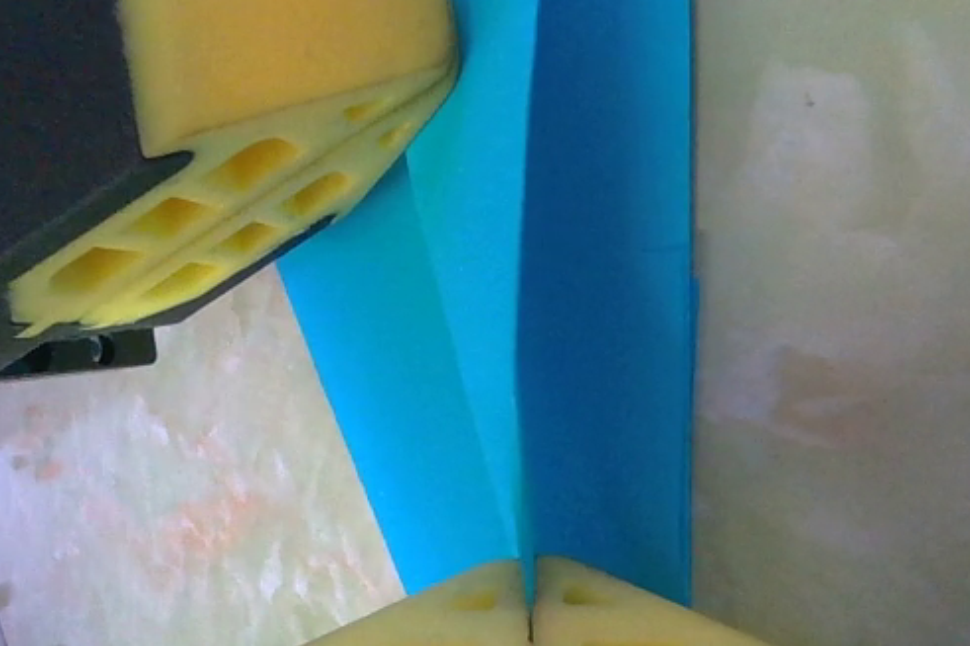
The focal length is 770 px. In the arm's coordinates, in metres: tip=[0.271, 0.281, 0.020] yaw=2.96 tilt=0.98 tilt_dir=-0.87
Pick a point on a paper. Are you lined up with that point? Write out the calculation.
Paper: at (609, 216)
Spot straight below the gripper: (583, 583)
Gap right in the picture ≈ 0.011 m
Gap up in the picture ≈ 0.046 m
Picture right, in the arm's axes = (cos(yaw), sin(yaw)) = (cos(2.96), sin(2.96)) = (-0.984, 0.181)
Picture up, in the arm's axes = (-sin(yaw), cos(yaw)) = (-0.181, -0.984)
Move = gap right × picture right + gap up × picture up = 0.011 × (-0.984, 0.181) + 0.046 × (-0.181, -0.984) = (-0.019, -0.043) m
New position = tip + move = (0.271, 0.281) + (-0.019, -0.043) = (0.252, 0.238) m
Distance to move = √((-0.019)² + (-0.043)²) = 0.047 m
Lined up (within 0.02 m)? 0.047 ≥ 0.02, so no
